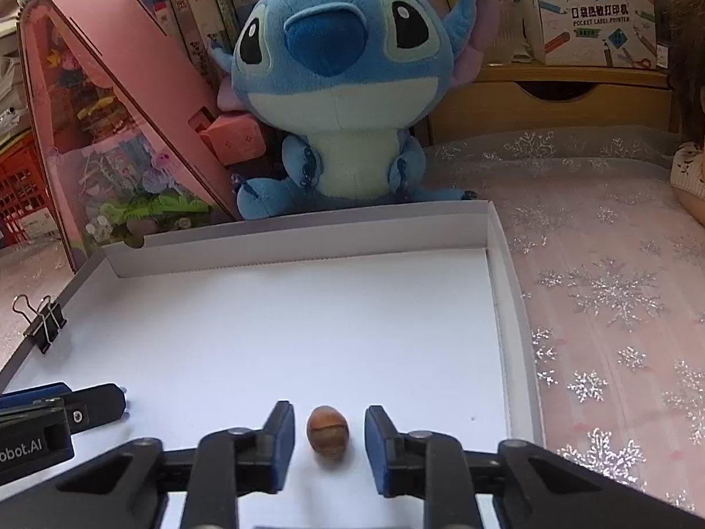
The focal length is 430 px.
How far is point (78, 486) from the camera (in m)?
0.068
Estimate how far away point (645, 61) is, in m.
0.259
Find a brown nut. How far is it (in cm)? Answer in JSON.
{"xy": [328, 431], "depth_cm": 17.2}
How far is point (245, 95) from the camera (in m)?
0.262
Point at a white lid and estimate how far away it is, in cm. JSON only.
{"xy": [281, 316], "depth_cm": 25.1}
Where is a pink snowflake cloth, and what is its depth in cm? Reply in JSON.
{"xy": [658, 316], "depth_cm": 18.7}
